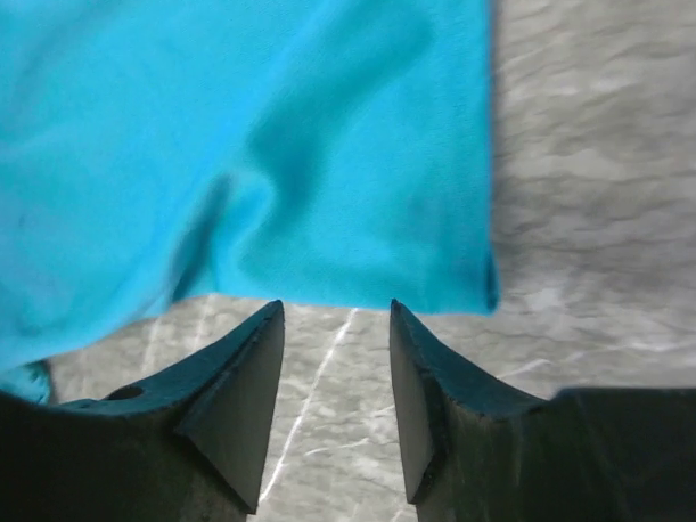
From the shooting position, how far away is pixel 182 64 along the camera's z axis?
0.202 m

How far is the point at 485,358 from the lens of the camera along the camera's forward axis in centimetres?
20.2

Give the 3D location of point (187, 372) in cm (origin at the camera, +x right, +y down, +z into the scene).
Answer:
(-3.2, 2.2, 8.8)

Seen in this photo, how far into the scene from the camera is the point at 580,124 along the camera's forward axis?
0.157m

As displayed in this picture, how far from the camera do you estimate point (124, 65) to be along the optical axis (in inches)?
8.40

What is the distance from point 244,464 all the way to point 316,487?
0.635 ft

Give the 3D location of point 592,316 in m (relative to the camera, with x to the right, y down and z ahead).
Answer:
(0.099, 0.022, 0.179)

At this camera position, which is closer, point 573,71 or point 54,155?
point 573,71

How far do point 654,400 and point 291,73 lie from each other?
0.563ft

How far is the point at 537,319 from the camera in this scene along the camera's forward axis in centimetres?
18.7

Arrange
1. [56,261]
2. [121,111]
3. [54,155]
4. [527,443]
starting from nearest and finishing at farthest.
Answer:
[527,443] → [121,111] → [54,155] → [56,261]

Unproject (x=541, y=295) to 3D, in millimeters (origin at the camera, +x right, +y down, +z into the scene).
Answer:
(80, 14, 183)

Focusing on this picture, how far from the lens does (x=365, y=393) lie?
0.767ft

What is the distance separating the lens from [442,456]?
69mm

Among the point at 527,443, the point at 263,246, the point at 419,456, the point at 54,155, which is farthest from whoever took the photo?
the point at 54,155

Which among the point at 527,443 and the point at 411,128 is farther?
the point at 411,128

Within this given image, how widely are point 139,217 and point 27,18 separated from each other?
0.111 metres

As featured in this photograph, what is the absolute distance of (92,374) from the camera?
31.5cm

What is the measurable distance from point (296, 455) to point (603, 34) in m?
0.256

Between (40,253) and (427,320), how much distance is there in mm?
242

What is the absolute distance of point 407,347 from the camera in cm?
11.0

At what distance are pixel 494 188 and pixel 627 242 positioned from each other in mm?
52

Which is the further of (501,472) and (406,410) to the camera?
(406,410)
